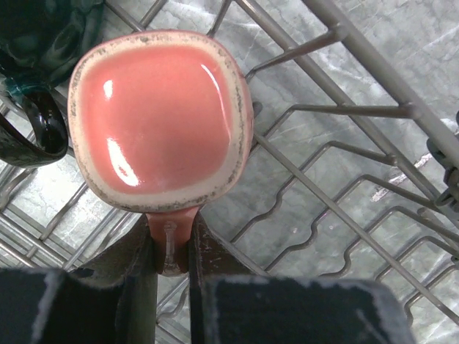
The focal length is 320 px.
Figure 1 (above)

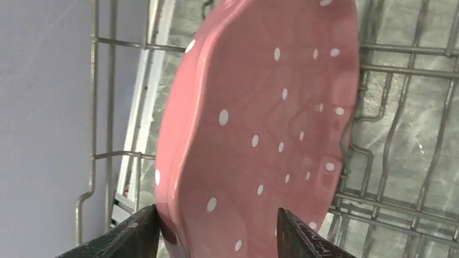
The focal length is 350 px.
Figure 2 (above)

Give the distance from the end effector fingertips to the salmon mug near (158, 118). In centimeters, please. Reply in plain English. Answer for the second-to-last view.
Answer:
7.9 centimetres in a straight line.
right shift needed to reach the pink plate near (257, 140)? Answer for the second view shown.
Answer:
yes
